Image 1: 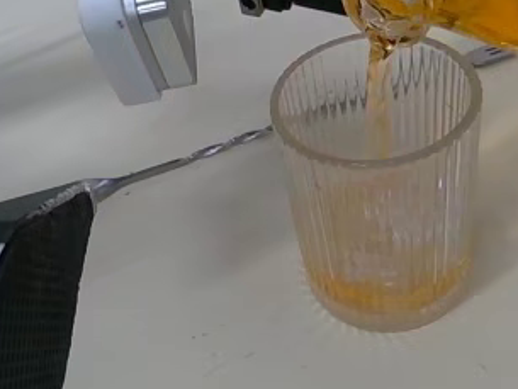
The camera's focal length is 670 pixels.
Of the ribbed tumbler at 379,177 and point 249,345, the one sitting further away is point 249,345.
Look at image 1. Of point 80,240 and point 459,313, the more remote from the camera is point 459,313.
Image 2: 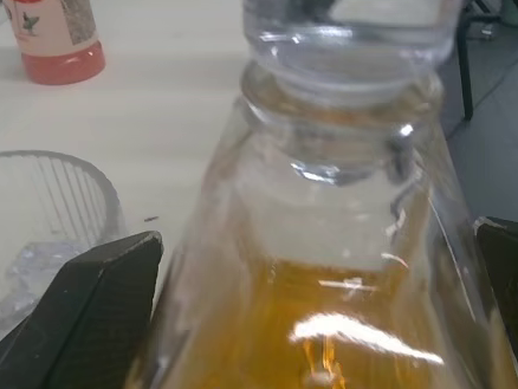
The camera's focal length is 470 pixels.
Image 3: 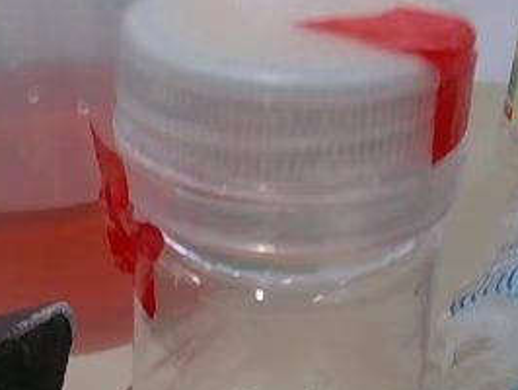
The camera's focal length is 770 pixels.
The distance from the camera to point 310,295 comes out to 8.0 cm.
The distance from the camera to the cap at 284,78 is 6.4 cm.
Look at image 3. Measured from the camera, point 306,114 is 6.4 cm away.
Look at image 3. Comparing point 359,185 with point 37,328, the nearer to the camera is point 359,185.
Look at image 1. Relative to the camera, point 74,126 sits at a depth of 37.5 cm.
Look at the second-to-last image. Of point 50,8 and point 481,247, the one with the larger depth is point 50,8.
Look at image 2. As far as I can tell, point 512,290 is 8.1 cm from the camera.
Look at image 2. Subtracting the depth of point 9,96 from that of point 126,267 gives -28.4 cm.
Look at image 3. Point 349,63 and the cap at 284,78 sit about 0.6 cm from each other.
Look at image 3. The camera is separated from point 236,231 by 7.3 cm.
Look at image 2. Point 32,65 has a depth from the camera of 37.0 cm.
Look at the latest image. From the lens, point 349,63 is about 6.5 cm away.
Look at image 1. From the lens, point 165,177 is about 33.5 cm away.
